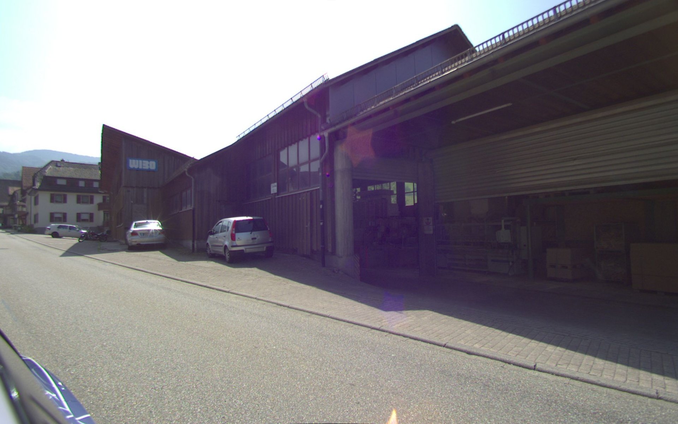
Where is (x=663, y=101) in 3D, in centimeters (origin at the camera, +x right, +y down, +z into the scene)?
(735, -238, 786)

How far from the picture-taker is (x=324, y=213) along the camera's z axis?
36.8ft

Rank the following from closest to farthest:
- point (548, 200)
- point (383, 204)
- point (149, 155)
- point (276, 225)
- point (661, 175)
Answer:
point (661, 175), point (548, 200), point (276, 225), point (383, 204), point (149, 155)

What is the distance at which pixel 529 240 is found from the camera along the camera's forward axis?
12.4m

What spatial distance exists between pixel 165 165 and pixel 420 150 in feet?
56.9

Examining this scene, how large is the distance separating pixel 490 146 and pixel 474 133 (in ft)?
2.16

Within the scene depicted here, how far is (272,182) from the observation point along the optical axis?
48.3 feet

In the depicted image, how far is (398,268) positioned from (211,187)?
9844mm

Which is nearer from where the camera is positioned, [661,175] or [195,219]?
[661,175]

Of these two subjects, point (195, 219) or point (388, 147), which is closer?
point (388, 147)

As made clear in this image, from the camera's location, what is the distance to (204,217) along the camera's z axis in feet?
54.7

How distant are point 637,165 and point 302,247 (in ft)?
31.3

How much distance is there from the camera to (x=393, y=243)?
719 inches

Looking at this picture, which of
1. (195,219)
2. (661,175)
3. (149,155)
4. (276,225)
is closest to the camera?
(661,175)

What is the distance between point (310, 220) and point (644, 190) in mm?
11152

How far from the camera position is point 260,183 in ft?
52.7

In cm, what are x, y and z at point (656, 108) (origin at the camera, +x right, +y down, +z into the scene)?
(746, -229, 813)

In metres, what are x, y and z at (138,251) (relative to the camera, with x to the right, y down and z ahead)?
(-10.16, 2.04, 18.36)

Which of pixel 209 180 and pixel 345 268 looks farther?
pixel 209 180

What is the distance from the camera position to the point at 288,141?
1358 centimetres

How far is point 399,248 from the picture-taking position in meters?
17.4

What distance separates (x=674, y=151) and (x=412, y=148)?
23.7ft

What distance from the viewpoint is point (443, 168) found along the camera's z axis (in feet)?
43.3
